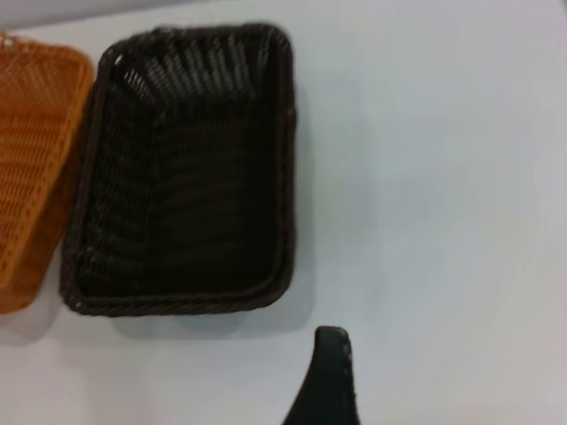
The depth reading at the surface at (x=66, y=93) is 671 mm.
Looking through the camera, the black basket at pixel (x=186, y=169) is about 628 mm away.
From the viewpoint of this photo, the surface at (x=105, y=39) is 744 mm away.
